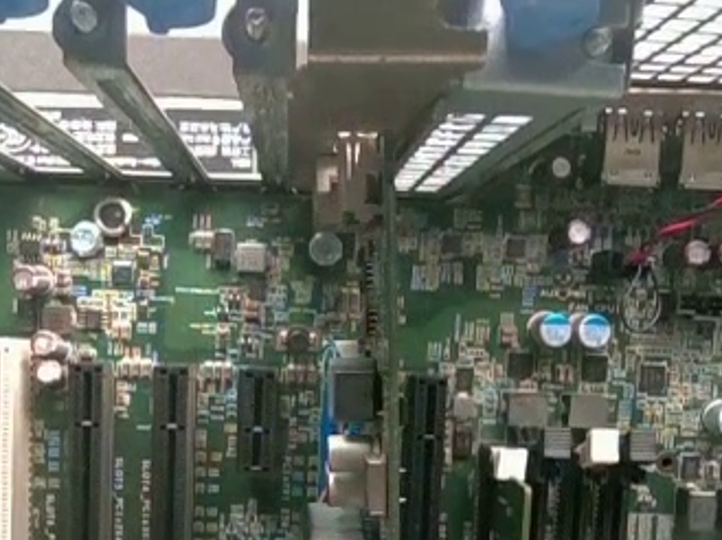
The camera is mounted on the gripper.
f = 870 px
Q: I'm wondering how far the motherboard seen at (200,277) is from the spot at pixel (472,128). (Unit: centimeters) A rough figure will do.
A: 10
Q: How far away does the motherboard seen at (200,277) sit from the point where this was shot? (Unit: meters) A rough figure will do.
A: 0.21
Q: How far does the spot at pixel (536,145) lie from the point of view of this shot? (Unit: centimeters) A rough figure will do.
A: 15
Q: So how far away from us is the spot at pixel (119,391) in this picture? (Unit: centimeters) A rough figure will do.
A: 21
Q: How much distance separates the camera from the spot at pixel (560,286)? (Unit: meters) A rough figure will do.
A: 0.22
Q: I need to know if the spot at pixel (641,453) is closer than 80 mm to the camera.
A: nope
